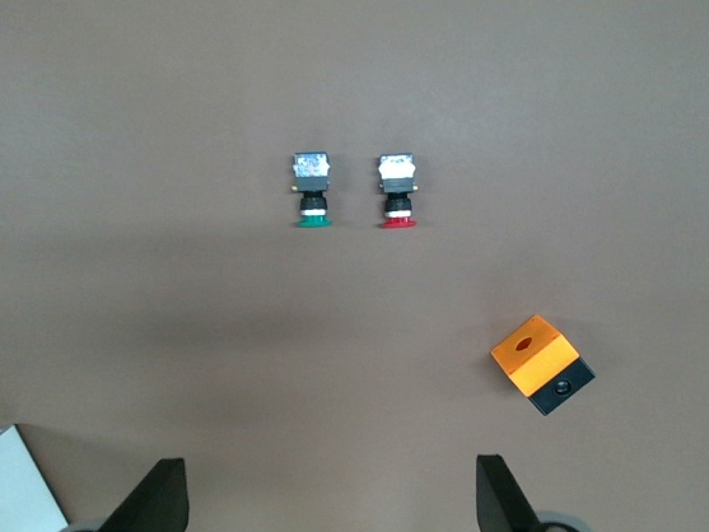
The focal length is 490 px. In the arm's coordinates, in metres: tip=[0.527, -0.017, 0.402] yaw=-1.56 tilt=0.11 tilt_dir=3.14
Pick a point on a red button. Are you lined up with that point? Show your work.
Red button: pixel (397, 190)
Spot straight below the gripper: (352, 257)
Gap right in the picture ≈ 0.051 m
Gap up in the picture ≈ 0.076 m
Picture right, in the arm's axes = (cos(yaw), sin(yaw)) = (cos(-1.56), sin(-1.56)) = (0.011, -1.000)
Picture up, in the arm's axes = (-sin(yaw), cos(yaw)) = (1.000, 0.011)
Move = gap right × picture right + gap up × picture up = 0.051 × (0.011, -1.000) + 0.076 × (1.000, 0.011) = (0.077, -0.050) m
Goal = tip + move = (0.527, -0.017) + (0.077, -0.050) = (0.604, -0.067) m
Length of the move = √(0.077² + (-0.050)²) = 0.092 m
Lined up (within 0.02 m)? 0.092 ≥ 0.02, so no
